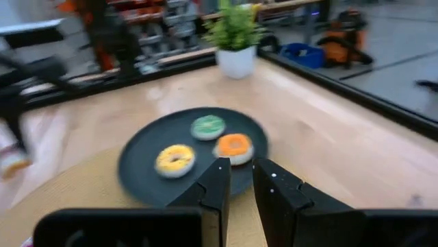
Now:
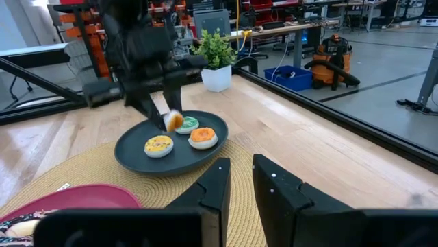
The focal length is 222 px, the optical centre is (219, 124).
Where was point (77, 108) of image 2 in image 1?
[71, 98]
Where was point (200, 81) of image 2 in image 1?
[214, 64]
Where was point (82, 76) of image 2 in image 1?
[79, 56]
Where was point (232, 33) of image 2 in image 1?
[239, 7]
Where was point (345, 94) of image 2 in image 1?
[359, 73]
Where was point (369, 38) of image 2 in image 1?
[382, 11]
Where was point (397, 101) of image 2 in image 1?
[416, 82]
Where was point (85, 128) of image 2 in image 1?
[80, 128]
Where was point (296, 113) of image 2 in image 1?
[344, 109]
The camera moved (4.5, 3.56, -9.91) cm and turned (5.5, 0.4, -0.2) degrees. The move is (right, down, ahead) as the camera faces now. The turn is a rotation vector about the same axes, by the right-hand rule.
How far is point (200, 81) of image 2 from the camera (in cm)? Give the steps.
Same point in image 1: (214, 64)
Lens distortion: small
Corrected for the turn = (214, 64) rotated by (-5.5, -0.4, 0.2) degrees = (213, 86)
Disparity in x = 213 − 200 = 13 px
Pixels from centre = 213 − 219 = -6 px
Depth = (focal length × move right − pixels from centre × move ahead) / disparity = (222 × 4.5 − (-6) × (-9.91)) / 13 = (999 − 59.46) / 13 = 939.54 / 13 = 72.3 cm
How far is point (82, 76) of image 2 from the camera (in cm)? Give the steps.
Same point in image 1: (79, 56)
Lens distortion: small
Corrected for the turn = (79, 56) rotated by (-5.5, -0.4, 0.2) degrees = (80, 78)
Disparity in x = 80 − 82 = -2 px, too small to triangulate
Estimated depth ≈ 245.5 cm
